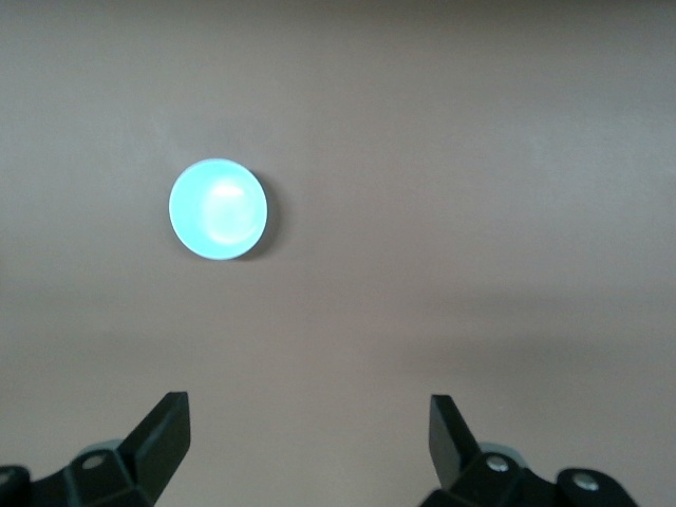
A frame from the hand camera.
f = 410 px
Tell me the distance from the camera to the spot at 398,62. (Unit: millimeters) Format: JSON -> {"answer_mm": 511}
Are the camera and the spot at 376,37 more than 1300 millimetres apart? Format: JSON -> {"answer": false}
I'm wondering how far the spot at 376,37 is from the spot at 613,264. (Unit: millimeters) Format: JSON -> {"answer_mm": 424}
Could you estimate how far the spot at 530,380 is from the camera, in millimeters? Format: JSON -> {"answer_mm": 549}
What's the spatial distance between the spot at 530,380 and the spot at 398,62, in millimeters? Format: JSON -> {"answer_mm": 452}
Camera-to-spot at 246,447 range, in millimeters? Format: JSON -> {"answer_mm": 566}
What's the z-distance of the spot at 423,126 from the camera, in millimeters? Format: JSON -> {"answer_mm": 519}
